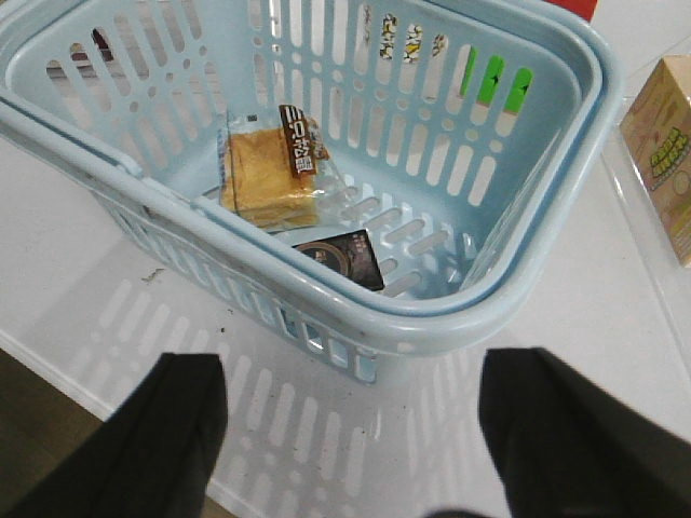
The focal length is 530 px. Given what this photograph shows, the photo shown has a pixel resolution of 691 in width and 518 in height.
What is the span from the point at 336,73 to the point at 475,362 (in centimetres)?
24.2

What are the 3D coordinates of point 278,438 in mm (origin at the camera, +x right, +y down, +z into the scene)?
(-43, 129, 359)

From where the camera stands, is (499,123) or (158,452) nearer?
(158,452)

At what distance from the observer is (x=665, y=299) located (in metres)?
0.421

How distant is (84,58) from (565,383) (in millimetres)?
360

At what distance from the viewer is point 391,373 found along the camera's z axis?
341 millimetres

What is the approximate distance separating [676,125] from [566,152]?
24.5 centimetres

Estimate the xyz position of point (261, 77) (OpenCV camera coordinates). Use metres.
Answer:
(-0.080, -0.169, 0.534)

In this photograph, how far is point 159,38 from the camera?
1.258ft

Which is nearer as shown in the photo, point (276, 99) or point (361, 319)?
point (361, 319)

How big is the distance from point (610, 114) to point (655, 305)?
0.718ft

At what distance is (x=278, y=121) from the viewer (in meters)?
0.465

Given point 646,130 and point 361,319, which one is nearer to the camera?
point 361,319

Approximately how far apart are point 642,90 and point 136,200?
0.442 meters

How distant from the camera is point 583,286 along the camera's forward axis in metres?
0.426

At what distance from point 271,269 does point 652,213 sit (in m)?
0.389

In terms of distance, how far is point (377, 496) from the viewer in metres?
0.342

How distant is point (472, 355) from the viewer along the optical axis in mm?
393

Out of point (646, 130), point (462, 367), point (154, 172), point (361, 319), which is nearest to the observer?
point (361, 319)

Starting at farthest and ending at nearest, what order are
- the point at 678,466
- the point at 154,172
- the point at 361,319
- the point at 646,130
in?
the point at 646,130 → the point at 154,172 → the point at 361,319 → the point at 678,466

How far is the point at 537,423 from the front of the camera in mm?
89

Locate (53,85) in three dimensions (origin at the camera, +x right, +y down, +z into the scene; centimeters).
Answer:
(-17.1, -9.5, 31.8)

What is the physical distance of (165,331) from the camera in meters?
0.398
